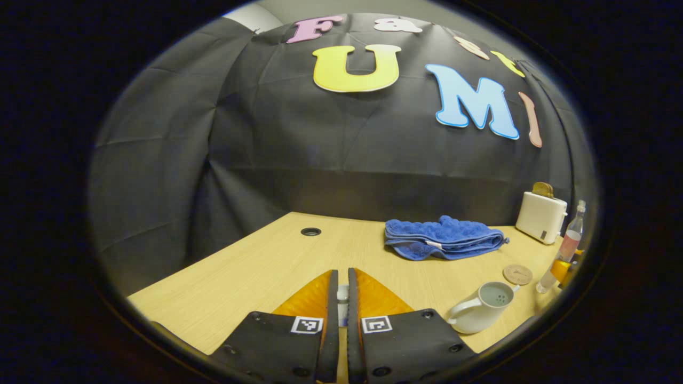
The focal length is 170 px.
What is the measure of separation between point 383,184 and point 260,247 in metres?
0.414

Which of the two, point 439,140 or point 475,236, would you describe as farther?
point 439,140

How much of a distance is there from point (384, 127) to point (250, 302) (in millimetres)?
596

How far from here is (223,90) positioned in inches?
18.71

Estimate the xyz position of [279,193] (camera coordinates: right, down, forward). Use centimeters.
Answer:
(-23.4, -1.1, 61.1)

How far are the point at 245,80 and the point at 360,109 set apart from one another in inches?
20.30

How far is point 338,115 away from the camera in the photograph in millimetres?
510

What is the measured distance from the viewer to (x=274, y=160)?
56.1cm

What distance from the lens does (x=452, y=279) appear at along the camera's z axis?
9.50 inches

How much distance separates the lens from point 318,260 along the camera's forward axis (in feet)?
1.079

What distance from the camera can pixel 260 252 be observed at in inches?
12.86

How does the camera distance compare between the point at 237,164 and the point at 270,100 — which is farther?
the point at 237,164

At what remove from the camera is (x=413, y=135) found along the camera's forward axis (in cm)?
48.1

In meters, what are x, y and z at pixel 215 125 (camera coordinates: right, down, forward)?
(-0.530, -0.334, 0.509)

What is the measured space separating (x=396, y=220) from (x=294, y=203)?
37.4 centimetres

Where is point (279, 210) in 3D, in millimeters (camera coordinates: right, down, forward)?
(-248, 67, 641)

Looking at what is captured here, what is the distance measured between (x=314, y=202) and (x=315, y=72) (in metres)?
0.564

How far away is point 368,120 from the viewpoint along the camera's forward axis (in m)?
0.502

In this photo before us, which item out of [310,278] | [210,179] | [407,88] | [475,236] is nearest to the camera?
[310,278]

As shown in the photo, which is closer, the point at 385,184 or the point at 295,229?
the point at 295,229

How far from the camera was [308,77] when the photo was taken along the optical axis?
1.569 feet

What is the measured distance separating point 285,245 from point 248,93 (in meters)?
0.645

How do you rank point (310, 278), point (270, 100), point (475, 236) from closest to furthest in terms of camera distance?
point (310, 278) < point (475, 236) < point (270, 100)
